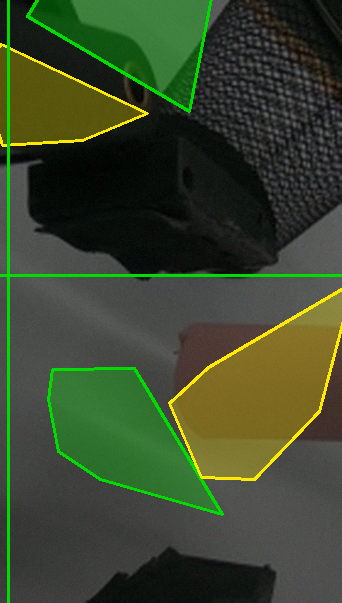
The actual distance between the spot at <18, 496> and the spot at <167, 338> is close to 8.1 centimeters.
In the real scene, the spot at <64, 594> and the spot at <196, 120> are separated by 16.1 centimeters, point to point.
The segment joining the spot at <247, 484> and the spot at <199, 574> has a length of 9.6 centimeters.
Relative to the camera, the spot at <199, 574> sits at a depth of 9.7 centimeters.
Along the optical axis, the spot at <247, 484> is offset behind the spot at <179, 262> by 8.2 centimeters.
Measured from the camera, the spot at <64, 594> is 13.6 centimeters away.
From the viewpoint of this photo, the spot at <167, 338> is 20.1 centimeters away.
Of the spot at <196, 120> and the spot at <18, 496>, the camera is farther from the spot at <196, 120>.
